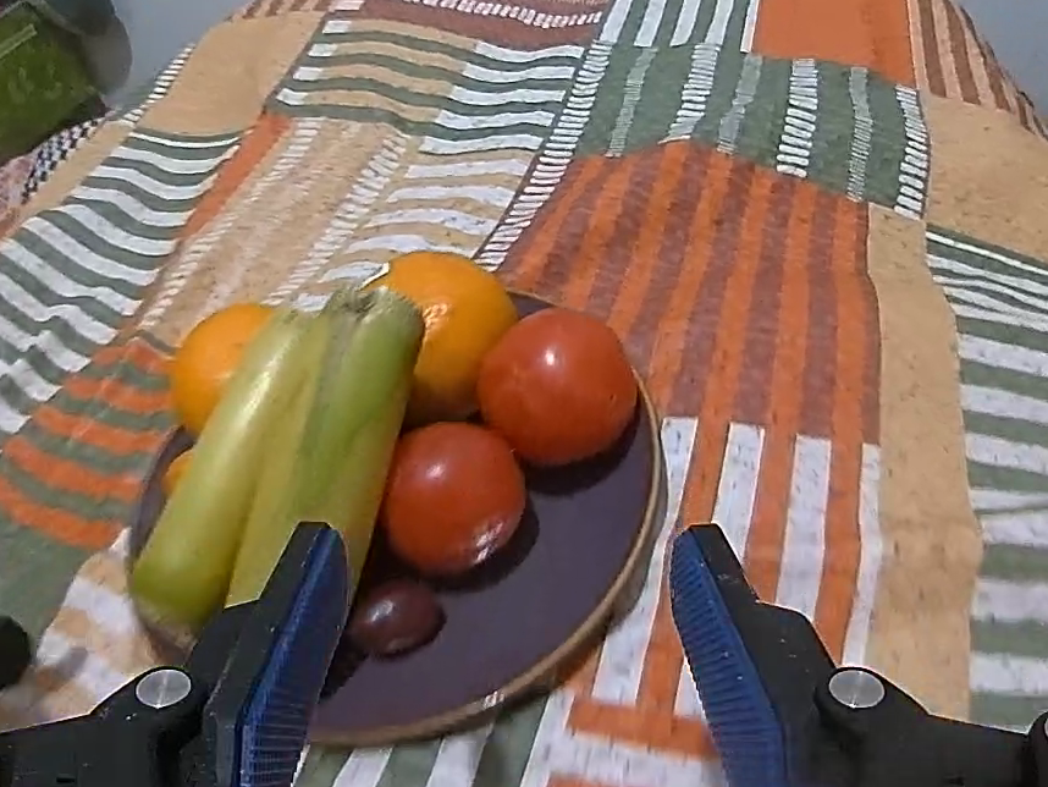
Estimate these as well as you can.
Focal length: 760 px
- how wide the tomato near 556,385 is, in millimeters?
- Something like 47 mm.
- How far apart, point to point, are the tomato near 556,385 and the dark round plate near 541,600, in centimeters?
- It comes to 6.4 cm.
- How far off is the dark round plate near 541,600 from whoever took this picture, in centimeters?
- Somewhere near 21.1 cm.
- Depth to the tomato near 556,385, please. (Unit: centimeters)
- 22.6 cm or so.
